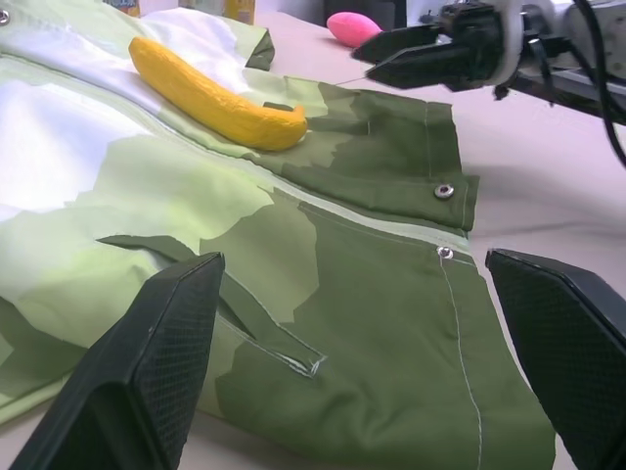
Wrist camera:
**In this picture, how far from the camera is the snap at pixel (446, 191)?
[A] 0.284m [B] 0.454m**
A

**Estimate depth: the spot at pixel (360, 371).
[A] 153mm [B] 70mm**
A

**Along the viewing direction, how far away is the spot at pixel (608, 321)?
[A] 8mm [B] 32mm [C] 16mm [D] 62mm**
D

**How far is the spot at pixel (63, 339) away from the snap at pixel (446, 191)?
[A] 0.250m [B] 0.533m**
A

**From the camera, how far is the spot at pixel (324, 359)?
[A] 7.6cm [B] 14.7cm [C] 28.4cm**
B

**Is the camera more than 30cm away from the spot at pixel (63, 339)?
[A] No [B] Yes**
A

